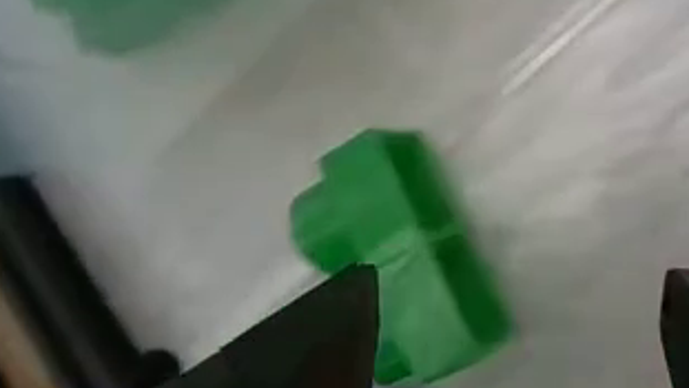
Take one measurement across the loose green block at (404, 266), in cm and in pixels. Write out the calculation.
Real size ~ 6.7 cm
Edges: (335, 150), (465, 369)
Size in pixels = sqrt((465 - 335)**2 + (369 - 150)**2) = 255 px
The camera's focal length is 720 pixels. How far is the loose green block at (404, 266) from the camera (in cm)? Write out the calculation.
Distance from the camera = focal length * real size / size in pixels = 720 * 6.7 / 255 = 18.9 cm
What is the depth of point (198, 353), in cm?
24.1
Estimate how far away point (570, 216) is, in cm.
20.6
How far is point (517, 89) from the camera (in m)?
0.21
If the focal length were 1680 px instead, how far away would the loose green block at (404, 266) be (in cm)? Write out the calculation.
Distance from the camera = focal length * real size / size in pixels = 1680 * 6.7 / 255 = 44.1 cm
